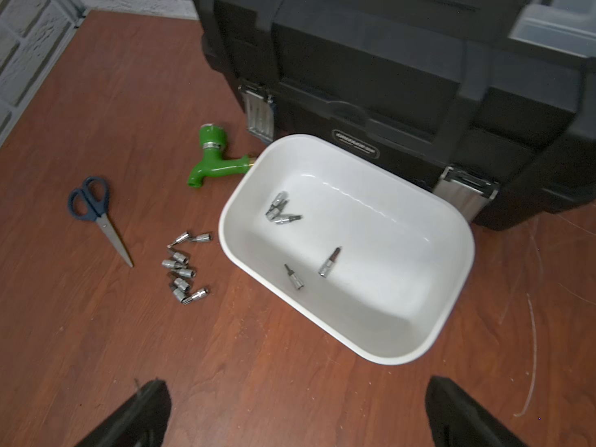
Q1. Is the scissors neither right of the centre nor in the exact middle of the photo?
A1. yes

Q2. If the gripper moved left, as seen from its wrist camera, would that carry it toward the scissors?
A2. yes

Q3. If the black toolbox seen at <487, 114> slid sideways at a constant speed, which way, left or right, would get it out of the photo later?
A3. left

